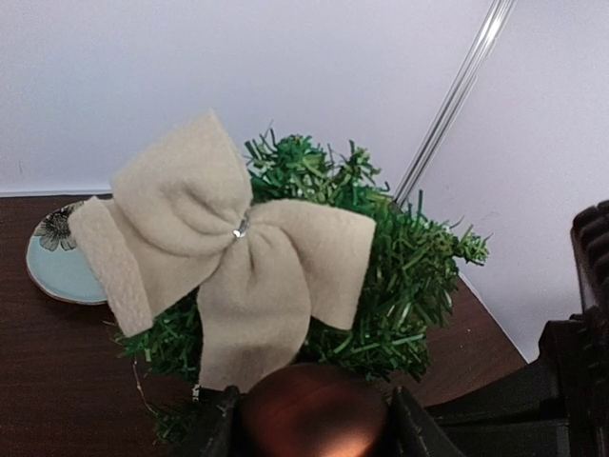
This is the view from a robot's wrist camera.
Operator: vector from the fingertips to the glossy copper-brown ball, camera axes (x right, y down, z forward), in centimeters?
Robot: (-0.2, -1.2, -2.4)
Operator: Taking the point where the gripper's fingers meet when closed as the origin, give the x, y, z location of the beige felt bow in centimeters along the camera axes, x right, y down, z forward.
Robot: (-1.3, -4.4, 1.4)
